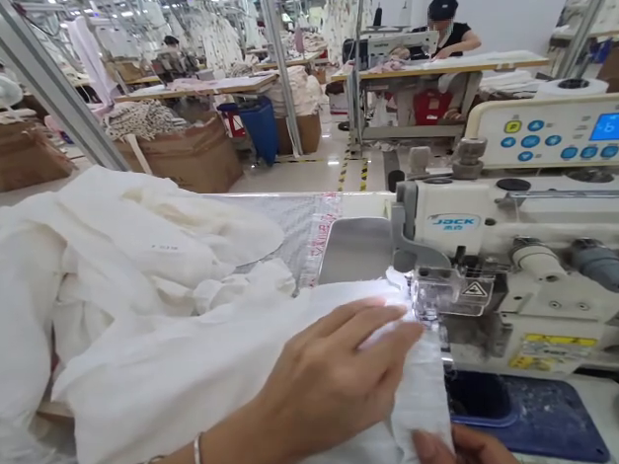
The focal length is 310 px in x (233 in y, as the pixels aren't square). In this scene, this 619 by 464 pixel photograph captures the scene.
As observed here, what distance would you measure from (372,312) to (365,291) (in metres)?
0.070

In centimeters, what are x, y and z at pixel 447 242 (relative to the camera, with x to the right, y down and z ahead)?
(9.8, 0.9, 22.1)

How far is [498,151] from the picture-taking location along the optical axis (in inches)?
9.58

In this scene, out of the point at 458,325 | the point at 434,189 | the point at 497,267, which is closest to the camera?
the point at 434,189

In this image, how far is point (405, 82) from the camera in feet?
6.239

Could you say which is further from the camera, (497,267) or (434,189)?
(497,267)

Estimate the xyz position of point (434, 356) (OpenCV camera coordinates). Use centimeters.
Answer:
(9.1, 12.1, 23.3)

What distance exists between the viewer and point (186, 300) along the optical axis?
0.392 metres

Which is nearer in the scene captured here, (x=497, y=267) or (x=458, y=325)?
(x=497, y=267)

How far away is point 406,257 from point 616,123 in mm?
196

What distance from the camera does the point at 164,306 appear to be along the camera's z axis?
0.392m

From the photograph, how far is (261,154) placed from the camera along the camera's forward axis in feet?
7.428

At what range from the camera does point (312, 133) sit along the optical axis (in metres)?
2.517

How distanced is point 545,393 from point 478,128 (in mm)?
320

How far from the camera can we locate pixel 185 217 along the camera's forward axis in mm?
494

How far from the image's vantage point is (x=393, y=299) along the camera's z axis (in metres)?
0.264

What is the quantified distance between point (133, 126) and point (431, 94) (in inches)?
84.35

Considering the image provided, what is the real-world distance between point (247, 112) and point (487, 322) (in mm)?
2108

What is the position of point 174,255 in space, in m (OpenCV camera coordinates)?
(-0.179, 0.040, 0.410)

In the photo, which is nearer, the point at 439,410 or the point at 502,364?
the point at 439,410

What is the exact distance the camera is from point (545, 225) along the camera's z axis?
0.209 metres

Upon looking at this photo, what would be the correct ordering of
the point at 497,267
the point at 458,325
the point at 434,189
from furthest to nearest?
the point at 458,325
the point at 497,267
the point at 434,189

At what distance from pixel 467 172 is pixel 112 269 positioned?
1.331ft
